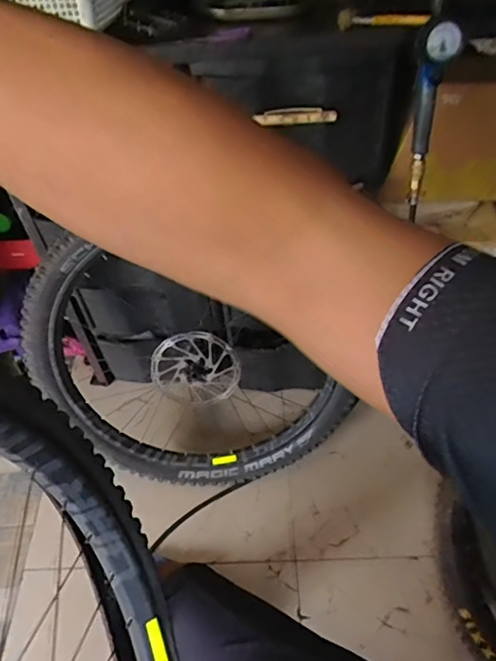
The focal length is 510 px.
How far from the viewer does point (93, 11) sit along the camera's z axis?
0.724 meters

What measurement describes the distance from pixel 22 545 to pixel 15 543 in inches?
0.64

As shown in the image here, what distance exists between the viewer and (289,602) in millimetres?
1028

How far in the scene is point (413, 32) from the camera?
2.355ft

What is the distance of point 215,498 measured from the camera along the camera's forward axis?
1.183 m

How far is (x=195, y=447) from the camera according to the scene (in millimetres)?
1279

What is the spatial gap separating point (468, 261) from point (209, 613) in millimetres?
503

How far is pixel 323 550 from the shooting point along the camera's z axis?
1.089 m

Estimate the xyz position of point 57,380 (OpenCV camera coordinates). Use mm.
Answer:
(-390, 103, 1038)

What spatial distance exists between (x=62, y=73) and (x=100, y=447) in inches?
41.43

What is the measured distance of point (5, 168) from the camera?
196 millimetres

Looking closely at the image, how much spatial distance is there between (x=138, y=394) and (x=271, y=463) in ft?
1.397

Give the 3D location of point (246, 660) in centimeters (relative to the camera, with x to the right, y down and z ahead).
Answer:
(-0.1, 33.4, 51.8)

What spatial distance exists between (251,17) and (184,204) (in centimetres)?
79.5

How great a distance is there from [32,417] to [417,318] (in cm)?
39.7

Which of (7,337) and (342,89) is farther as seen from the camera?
(7,337)

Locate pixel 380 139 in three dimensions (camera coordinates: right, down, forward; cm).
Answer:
(22.4, -32.3, 86.4)

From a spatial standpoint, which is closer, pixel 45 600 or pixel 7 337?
pixel 45 600

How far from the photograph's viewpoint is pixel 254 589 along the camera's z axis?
1.037 m

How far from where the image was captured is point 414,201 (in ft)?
2.834

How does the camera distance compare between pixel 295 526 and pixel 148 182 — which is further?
pixel 295 526

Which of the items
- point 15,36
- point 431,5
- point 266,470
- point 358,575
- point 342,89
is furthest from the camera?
point 266,470

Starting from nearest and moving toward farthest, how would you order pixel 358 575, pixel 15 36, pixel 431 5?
pixel 15 36, pixel 431 5, pixel 358 575
